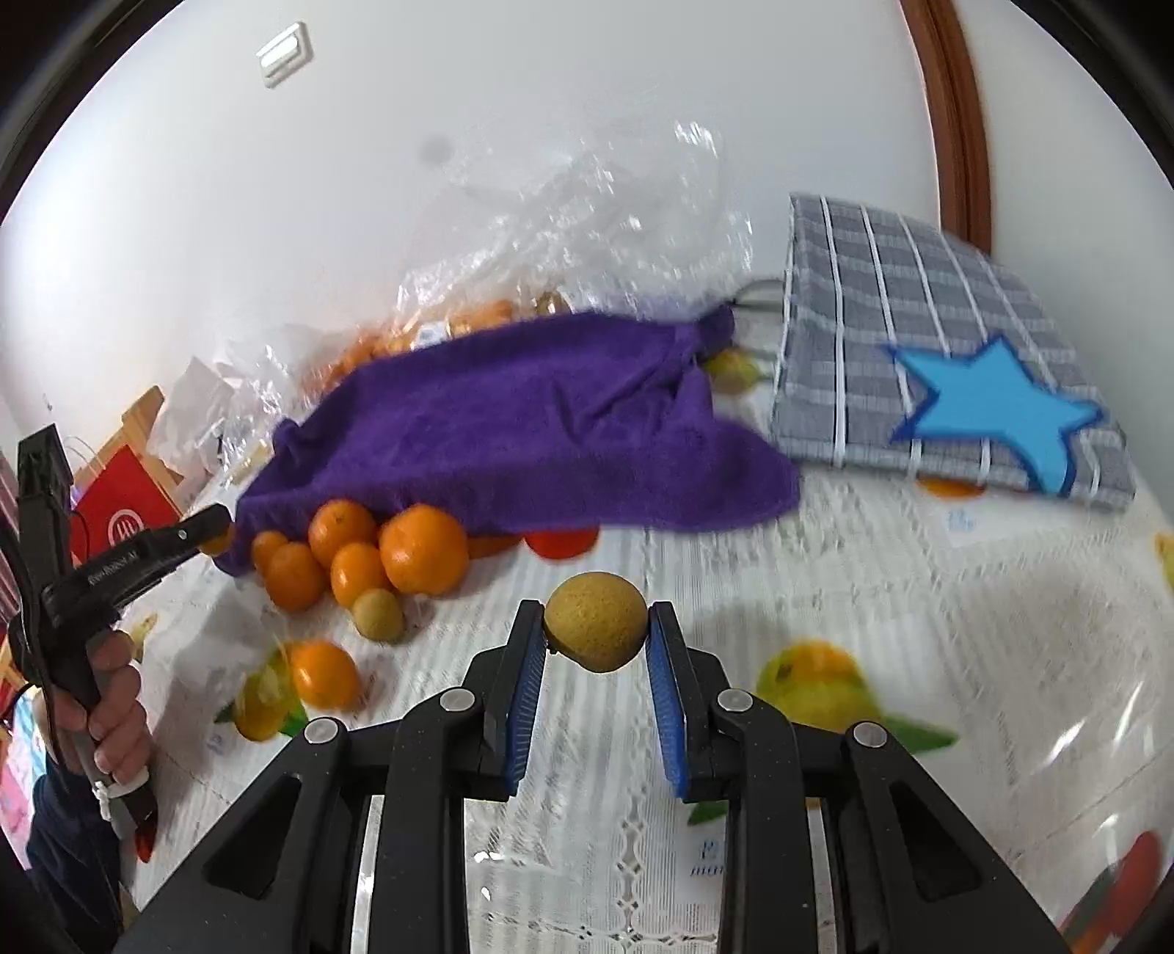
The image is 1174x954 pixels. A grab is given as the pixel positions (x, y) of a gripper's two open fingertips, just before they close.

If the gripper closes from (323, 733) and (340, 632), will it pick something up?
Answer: Yes

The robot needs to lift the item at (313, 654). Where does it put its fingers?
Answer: [[312, 721], [346, 639]]

